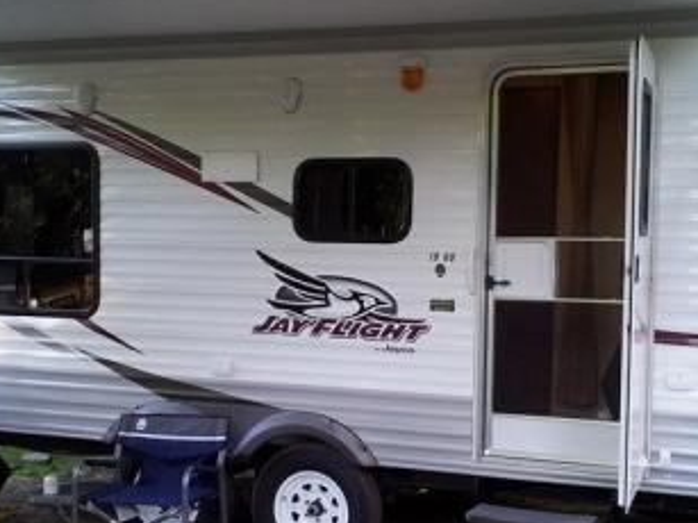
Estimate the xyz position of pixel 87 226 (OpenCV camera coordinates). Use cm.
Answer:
(-133, -18, 625)

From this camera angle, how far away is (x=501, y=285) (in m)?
5.42

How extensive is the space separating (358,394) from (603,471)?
3.75ft

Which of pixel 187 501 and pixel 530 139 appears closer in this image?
pixel 187 501

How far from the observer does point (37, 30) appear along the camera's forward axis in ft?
19.8

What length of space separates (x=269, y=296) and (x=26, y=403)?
152 centimetres

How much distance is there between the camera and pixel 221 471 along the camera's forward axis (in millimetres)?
5454

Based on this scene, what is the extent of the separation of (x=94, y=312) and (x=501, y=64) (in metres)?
2.39

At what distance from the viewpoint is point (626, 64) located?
514 cm

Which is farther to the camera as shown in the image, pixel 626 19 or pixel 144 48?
pixel 144 48

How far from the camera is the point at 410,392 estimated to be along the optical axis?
17.8ft

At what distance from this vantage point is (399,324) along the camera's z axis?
5.47 meters

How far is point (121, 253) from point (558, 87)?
2.33 metres

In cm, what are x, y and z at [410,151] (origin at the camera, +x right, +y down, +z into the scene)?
(28, -49, 548)

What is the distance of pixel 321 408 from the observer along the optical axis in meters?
5.58

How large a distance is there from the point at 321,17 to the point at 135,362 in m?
1.93

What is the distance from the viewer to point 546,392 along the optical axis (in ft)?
19.5

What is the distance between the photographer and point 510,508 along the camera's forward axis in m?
5.31

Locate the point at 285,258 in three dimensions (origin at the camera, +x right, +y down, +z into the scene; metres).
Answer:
(-0.30, -0.01, 5.72)

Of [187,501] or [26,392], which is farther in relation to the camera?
[26,392]

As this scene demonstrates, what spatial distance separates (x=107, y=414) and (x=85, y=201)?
110 centimetres
